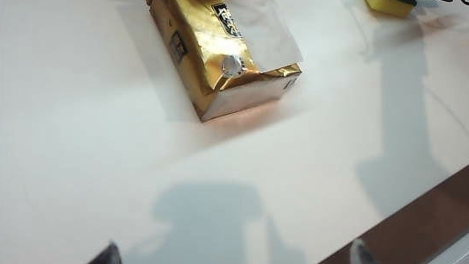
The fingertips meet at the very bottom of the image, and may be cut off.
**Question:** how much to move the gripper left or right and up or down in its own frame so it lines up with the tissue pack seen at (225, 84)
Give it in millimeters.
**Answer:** Move the gripper 36 millimeters to the left and 73 millimeters down.

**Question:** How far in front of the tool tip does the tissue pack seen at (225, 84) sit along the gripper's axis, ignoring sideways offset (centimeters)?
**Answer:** About 24.4 centimeters along the axis.

